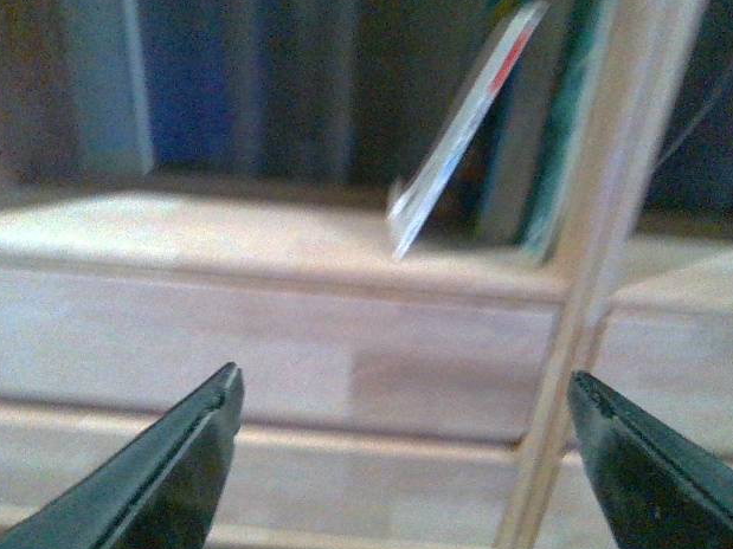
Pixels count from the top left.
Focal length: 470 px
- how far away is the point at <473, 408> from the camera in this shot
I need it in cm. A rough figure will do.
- Somewhere near 41 cm.
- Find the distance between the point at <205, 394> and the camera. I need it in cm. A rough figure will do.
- Estimated at 9 cm.
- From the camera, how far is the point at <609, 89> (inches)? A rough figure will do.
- 12 in, roughly.
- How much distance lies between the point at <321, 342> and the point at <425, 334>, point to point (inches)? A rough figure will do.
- I get 3 in.
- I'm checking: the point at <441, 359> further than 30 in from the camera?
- no
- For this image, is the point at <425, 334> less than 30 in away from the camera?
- yes
